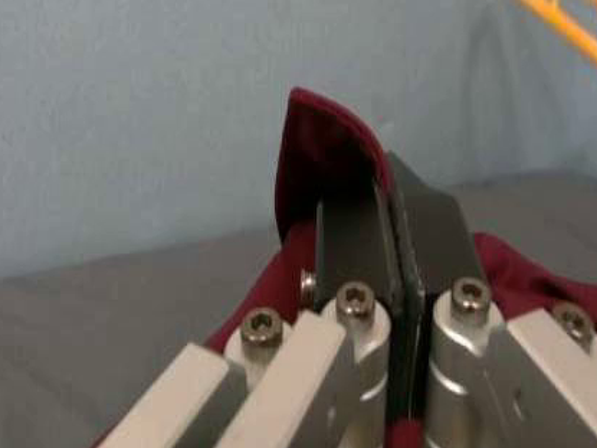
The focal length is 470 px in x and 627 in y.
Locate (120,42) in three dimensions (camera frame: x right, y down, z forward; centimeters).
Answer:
(-15.6, -11.9, 41.2)

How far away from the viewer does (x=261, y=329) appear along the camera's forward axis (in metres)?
0.093

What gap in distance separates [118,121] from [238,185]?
0.128 m

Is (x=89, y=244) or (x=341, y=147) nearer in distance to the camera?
(x=341, y=147)

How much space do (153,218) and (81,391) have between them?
183 mm

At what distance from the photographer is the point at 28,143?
1.416ft

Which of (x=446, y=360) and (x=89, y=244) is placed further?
(x=89, y=244)

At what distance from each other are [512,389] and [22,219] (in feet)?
1.606

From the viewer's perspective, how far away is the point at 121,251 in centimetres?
50.4

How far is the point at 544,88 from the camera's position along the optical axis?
0.566 m

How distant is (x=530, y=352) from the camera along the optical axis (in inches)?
2.90

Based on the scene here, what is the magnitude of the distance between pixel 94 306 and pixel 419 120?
0.367m

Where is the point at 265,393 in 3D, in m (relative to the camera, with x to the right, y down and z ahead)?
(-0.005, 0.019, 0.073)

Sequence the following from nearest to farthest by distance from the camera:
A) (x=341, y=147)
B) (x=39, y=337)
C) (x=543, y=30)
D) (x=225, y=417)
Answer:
(x=225, y=417) < (x=341, y=147) < (x=39, y=337) < (x=543, y=30)

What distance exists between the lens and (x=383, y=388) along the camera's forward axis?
0.095 metres

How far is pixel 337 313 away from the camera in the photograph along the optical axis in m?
0.093

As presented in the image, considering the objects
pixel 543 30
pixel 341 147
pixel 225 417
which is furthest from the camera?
pixel 543 30

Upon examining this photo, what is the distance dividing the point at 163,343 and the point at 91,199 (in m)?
0.159

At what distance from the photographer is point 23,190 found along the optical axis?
0.452m

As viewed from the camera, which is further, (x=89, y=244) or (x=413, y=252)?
(x=89, y=244)

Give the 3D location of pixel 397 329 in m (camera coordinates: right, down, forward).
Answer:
(0.021, 0.017, 0.099)

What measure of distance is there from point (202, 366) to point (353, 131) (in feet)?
0.237

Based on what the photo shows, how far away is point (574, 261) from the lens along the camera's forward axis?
453 mm
